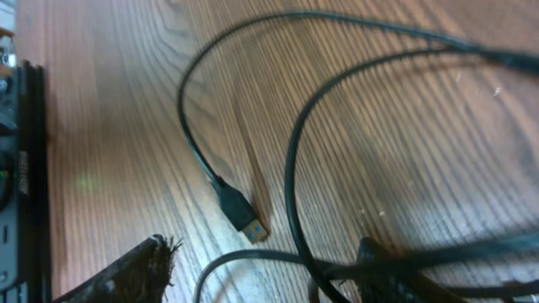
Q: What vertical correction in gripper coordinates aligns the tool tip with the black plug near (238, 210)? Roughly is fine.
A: down: 0.04 m
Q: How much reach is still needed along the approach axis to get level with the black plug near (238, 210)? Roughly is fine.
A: about 0.07 m
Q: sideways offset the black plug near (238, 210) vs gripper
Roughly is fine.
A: left: 0.02 m
